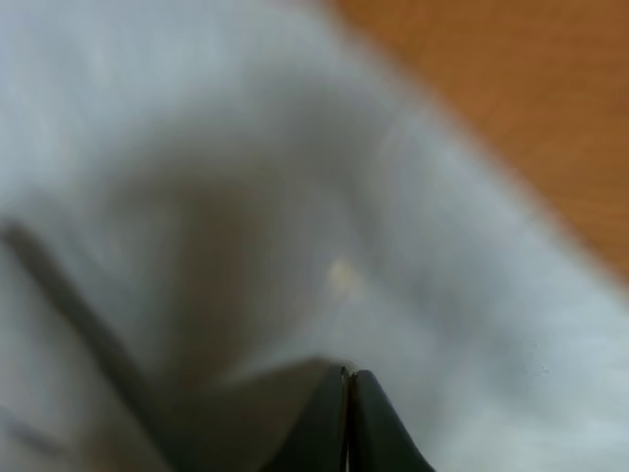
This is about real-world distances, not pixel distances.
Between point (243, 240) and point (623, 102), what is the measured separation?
0.114 m

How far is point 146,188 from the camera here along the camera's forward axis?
109 millimetres

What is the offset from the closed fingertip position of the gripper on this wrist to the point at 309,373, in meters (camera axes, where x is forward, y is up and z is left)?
(0.012, 0.000, 0.009)

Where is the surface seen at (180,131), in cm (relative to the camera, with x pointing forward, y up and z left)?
(10.9, 2.6, 3.3)

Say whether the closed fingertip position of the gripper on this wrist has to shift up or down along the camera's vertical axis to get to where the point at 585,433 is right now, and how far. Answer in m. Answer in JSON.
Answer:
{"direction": "down", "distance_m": 0.018}

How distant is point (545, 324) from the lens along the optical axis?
10.7cm

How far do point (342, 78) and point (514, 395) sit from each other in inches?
3.67

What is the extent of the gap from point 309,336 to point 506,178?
66 mm

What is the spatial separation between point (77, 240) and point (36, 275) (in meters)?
0.012

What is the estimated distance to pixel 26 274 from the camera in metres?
0.107

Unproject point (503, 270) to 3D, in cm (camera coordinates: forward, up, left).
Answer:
(10.7, -0.9, -5.0)

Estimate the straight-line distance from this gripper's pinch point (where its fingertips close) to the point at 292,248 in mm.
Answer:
36

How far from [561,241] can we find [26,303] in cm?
13.5

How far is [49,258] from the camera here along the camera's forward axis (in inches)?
4.26

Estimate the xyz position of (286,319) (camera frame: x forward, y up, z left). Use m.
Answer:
(0.108, -0.021, 0.007)

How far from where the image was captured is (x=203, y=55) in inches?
4.25

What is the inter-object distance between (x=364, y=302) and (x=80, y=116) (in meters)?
0.083

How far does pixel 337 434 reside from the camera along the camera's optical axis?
64 millimetres

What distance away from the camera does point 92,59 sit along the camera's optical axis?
4.19 inches

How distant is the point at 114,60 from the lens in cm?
10.7

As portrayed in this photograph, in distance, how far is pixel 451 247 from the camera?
4.22 inches

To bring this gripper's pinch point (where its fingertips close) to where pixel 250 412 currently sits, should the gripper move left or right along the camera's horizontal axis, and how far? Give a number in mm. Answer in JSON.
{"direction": "left", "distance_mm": 23}
